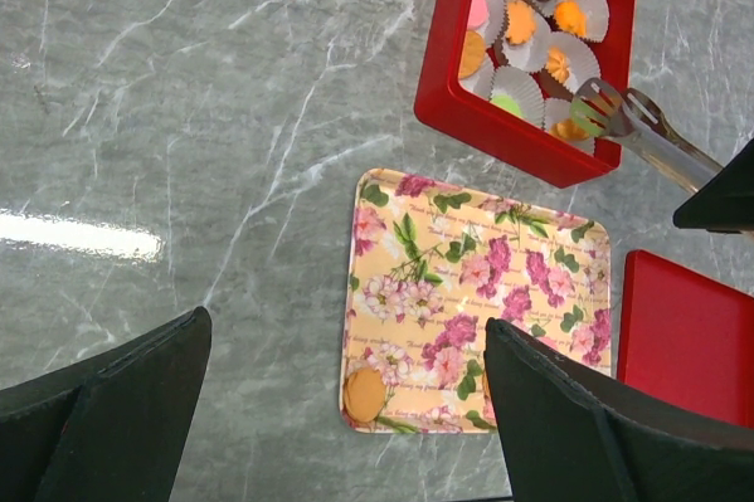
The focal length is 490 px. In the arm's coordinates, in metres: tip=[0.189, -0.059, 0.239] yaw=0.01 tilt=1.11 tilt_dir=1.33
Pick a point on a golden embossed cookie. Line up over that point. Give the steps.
Golden embossed cookie: pixel (472, 57)
Spot straight below the gripper: (216, 338)
Error right in the picture ~ 0.211 m
Error up in the picture ~ 0.263 m
Picture right, in the arm's axes = (cos(yaw), sin(yaw)) = (cos(0.01), sin(0.01)) = (1.000, 0.010)
Picture up, in the arm's axes = (-sin(yaw), cos(yaw)) = (-0.010, 1.000)
Move = error right * picture right + error up * picture up = 0.211 * (1.000, 0.010) + 0.263 * (-0.010, 1.000) = (0.208, 0.265) m
Goal = tip + move = (0.189, -0.059) + (0.208, 0.265) = (0.397, 0.206) m
Distance to move = sqrt(0.208**2 + 0.265**2) = 0.337 m
Lined up before moving (within 0.02 m)? 0.337 >= 0.02, so no
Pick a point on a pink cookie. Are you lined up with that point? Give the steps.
Pink cookie: pixel (481, 15)
Spot straight below the gripper: (216, 338)
Error right in the picture ~ 0.231 m
Error up in the picture ~ 0.319 m
Picture right, in the arm's axes = (cos(yaw), sin(yaw)) = (cos(0.01), sin(0.01)) = (1.000, 0.010)
Picture up, in the arm's axes = (-sin(yaw), cos(yaw)) = (-0.010, 1.000)
Move = error right * picture right + error up * picture up = 0.231 * (1.000, 0.010) + 0.319 * (-0.010, 1.000) = (0.228, 0.321) m
Goal = tip + move = (0.189, -0.059) + (0.228, 0.321) = (0.417, 0.262) m
Distance to move = sqrt(0.228**2 + 0.321**2) = 0.394 m
Lined up (within 0.02 m)? 0.394 >= 0.02, so no
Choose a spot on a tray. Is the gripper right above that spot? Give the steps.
Tray: pixel (447, 257)
Spot straight below the gripper: (216, 338)
Error right in the picture ~ 0.196 m
Error up in the picture ~ 0.076 m
Picture right, in the arm's axes = (cos(yaw), sin(yaw)) = (cos(0.01), sin(0.01)) = (1.000, 0.010)
Picture up, in the arm's axes = (-sin(yaw), cos(yaw)) = (-0.010, 1.000)
Move = error right * picture right + error up * picture up = 0.196 * (1.000, 0.010) + 0.076 * (-0.010, 1.000) = (0.195, 0.078) m
Goal = tip + move = (0.189, -0.059) + (0.195, 0.078) = (0.384, 0.019) m
Distance to move = sqrt(0.195**2 + 0.078**2) = 0.210 m
Lined up (within 0.02 m)? 0.210 >= 0.02, so no
